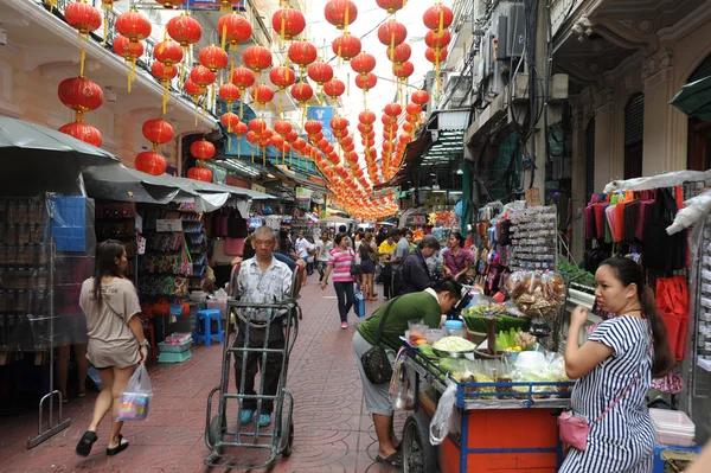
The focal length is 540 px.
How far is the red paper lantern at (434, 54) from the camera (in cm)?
947.7
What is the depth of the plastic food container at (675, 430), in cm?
376.6
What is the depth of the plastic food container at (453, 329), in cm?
504.7
